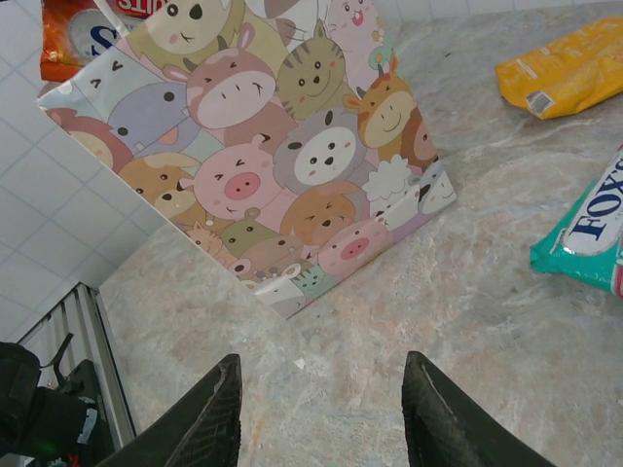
My fingers need to get to the orange-yellow packet at (559, 80). Left or right, up or down, forward or back, by how much each in mm?
=> 234 millimeters right; 47 millimeters up; 333 millimeters forward.
Estimate the left/right move needed to align the gripper with the teal packet at (582, 250). Measure in mm.
=> 178 millimeters right.
From the gripper's perspective, how far above or below its aim is the red-orange packet at (79, 33) in mm?
=> 83 millimeters up.
Distance the end effector must still advance to draw even with the red-orange packet at (79, 33) in mm?
=> 199 millimeters.
For alignment with the red-orange packet at (79, 33), is a rightward move of the end effector required? (yes/no)
=> No.
